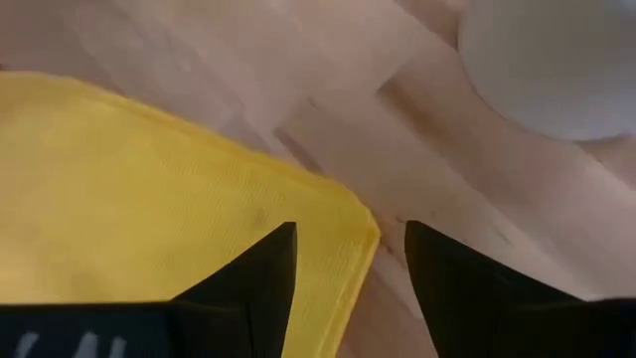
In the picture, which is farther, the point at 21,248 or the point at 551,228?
the point at 21,248

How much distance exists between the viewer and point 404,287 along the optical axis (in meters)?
0.14

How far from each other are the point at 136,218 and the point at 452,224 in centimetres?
15.0

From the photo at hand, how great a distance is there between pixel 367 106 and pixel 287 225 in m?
0.08

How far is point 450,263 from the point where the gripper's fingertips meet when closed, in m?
0.04

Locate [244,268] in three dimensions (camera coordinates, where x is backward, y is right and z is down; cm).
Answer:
(-7.1, -1.7, 1.9)

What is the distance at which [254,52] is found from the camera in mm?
168

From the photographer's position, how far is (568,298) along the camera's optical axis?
57 mm

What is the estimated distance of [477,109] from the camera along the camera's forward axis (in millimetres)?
146

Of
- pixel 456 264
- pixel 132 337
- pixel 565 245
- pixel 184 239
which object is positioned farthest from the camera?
pixel 184 239

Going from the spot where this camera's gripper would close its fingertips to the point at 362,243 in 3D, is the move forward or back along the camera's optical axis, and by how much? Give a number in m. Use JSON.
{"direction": "forward", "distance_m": 0.034}

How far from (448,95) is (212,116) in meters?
0.12

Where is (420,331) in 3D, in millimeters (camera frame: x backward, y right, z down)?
(-134, 40, 63)

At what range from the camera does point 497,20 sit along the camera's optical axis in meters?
0.15

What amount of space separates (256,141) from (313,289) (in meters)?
0.07

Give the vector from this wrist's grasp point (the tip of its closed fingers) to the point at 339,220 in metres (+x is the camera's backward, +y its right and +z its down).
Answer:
(-0.037, -0.004, -0.001)

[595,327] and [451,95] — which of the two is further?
[451,95]

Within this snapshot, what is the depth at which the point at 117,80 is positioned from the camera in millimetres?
178

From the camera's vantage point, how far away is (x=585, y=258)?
0.13m

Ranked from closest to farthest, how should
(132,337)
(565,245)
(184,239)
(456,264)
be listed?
1. (132,337)
2. (456,264)
3. (565,245)
4. (184,239)

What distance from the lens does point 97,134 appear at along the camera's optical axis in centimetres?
17.0

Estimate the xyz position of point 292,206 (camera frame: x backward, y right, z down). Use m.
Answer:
(-0.151, -0.015, 0.012)

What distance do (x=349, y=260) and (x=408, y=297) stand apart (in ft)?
0.10

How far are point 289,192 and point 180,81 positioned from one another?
8.7 centimetres

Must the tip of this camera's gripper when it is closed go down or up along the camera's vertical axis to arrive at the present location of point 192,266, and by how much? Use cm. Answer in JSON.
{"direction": "down", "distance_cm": 2.2}

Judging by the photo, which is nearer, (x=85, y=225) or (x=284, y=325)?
(x=284, y=325)

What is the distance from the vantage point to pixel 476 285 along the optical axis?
0.212ft
